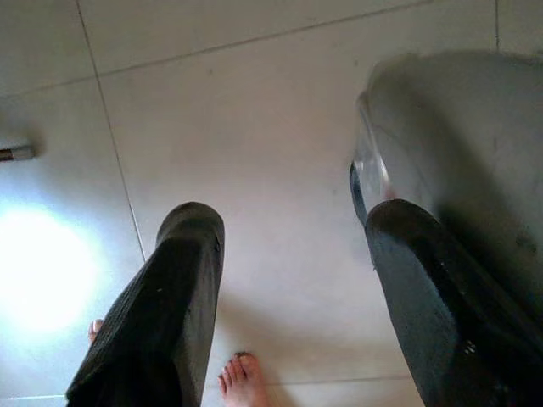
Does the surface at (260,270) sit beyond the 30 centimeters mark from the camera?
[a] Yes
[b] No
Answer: a
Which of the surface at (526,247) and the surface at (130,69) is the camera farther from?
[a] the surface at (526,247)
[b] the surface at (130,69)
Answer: b
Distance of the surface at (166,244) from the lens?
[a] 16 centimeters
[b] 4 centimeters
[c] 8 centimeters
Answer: c
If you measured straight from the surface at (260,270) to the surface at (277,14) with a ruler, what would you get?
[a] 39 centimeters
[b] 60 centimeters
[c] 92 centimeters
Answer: a
